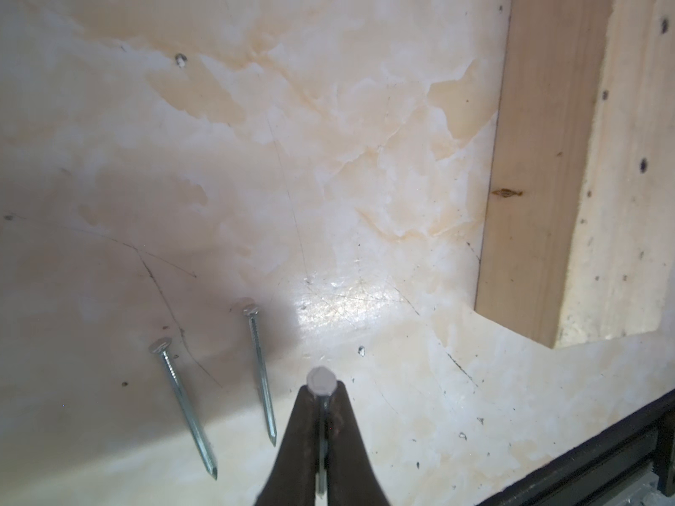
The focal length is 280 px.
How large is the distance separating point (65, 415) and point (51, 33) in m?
0.109

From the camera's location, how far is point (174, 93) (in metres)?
0.084

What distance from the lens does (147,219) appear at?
87 millimetres

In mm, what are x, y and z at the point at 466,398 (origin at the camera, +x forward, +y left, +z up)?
(165, -71, -75)

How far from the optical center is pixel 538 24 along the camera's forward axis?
0.116 meters

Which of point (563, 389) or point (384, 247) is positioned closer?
point (384, 247)

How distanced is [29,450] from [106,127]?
100 millimetres

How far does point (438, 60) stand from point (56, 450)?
0.195 metres

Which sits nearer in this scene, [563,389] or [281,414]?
[281,414]

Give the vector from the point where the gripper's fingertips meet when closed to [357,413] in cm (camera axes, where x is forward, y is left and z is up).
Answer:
(3.9, -1.6, -2.3)

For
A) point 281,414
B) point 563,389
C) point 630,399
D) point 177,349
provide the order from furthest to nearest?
point 630,399 → point 563,389 → point 281,414 → point 177,349

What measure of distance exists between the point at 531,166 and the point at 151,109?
0.467 ft

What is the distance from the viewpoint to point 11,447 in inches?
3.29

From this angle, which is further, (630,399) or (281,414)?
(630,399)

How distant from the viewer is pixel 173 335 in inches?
3.81

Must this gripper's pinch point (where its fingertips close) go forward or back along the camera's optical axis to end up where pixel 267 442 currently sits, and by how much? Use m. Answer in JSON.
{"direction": "forward", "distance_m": 0.023}

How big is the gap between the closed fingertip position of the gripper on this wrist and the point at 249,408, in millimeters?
35

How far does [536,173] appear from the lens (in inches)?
4.67

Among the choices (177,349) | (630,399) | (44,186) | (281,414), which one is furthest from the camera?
(630,399)

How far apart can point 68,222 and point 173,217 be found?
2.9 cm

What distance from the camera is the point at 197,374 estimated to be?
0.337 feet

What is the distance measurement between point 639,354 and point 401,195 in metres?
0.248

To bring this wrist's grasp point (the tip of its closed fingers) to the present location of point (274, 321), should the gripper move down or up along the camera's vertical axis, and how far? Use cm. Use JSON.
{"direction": "up", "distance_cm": 2.2}

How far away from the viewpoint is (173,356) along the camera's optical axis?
98 mm

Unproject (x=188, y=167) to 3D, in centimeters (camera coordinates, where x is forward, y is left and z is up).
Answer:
(8.9, 5.0, 2.7)

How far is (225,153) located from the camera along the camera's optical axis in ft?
0.305

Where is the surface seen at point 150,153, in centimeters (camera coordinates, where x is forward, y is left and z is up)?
(8.4, 5.9, 3.0)
